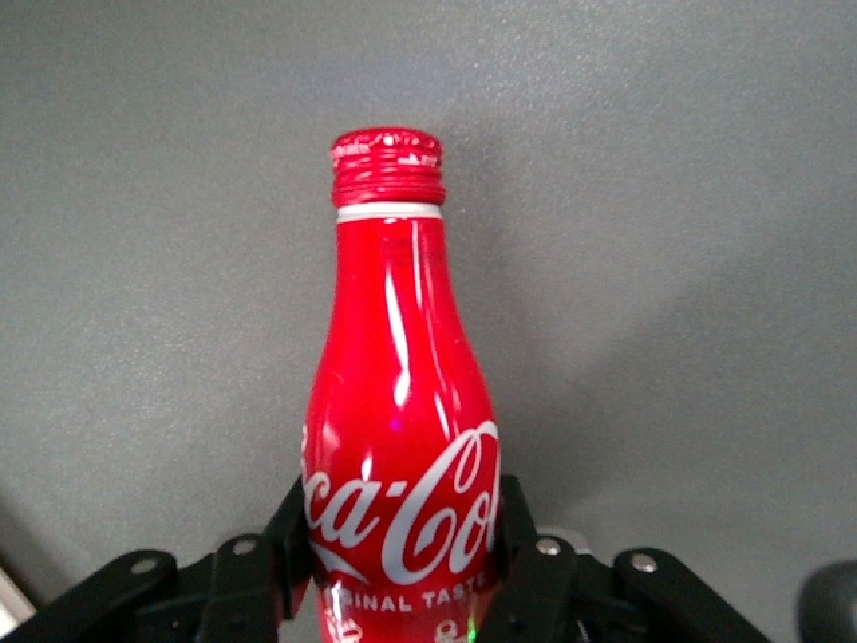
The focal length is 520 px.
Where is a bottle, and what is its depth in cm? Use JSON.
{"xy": [399, 462], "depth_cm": 11.0}
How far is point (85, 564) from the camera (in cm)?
17.3
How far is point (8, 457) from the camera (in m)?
0.170
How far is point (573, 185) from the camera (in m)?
0.153
